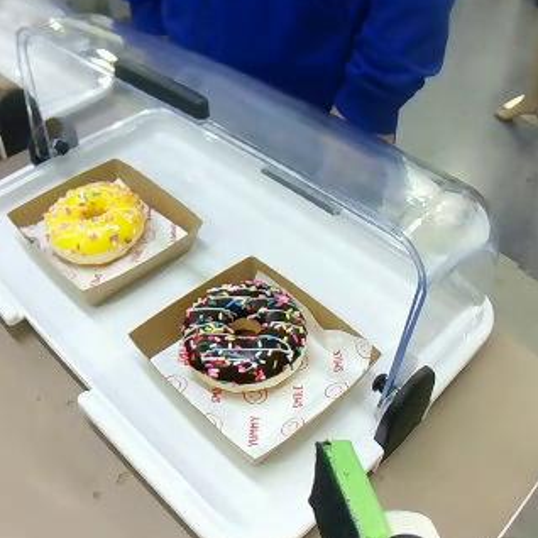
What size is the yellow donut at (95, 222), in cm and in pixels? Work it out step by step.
Actual size ≈ 9.1 cm
Opposite edges: (46, 224), (144, 224)
Size in the image = 144 - 46 = 98 px
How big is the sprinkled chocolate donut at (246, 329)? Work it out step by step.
Actual size ≈ 9.1 cm
Opposite edges: (183, 347), (304, 325)
Size in the image = sqrt((304 - 183)^2 + (347 - 325)^2) = 123 px
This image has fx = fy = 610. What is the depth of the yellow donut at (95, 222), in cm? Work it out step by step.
Depth = focal length * actual size / size in the image = 610 * 9.1 / 98 = 56.6 cm
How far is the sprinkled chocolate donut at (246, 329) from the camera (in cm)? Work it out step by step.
Depth = focal length * actual size / size in the image = 610 * 9.1 / 123 = 45.1 cm
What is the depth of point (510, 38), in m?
2.98
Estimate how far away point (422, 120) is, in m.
2.39
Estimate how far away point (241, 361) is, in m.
0.43
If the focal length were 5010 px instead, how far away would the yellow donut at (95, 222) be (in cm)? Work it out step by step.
Depth = focal length * actual size / size in the image = 5010 * 9.1 / 98 = 465.2 cm
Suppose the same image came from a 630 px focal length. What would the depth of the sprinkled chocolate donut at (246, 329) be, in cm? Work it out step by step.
Depth = focal length * actual size / size in the image = 630 * 9.1 / 123 = 46.6 cm
